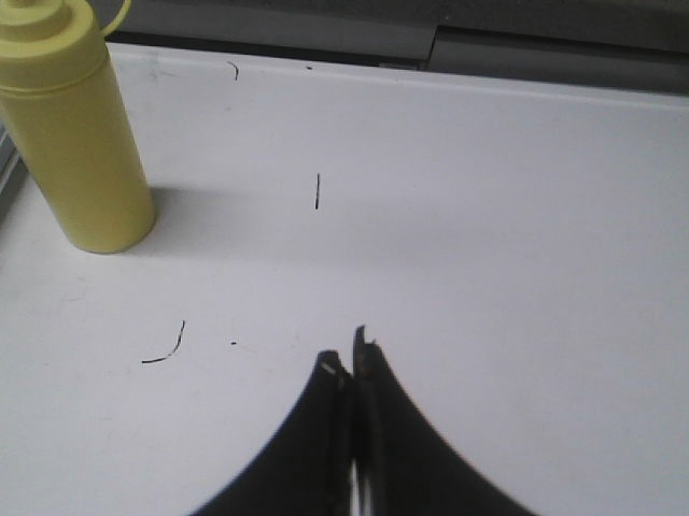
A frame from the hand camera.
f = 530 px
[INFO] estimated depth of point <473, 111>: 0.51 m
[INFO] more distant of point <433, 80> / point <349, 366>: point <433, 80>
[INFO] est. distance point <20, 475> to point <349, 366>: 0.28 m
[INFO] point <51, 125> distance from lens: 0.27 m
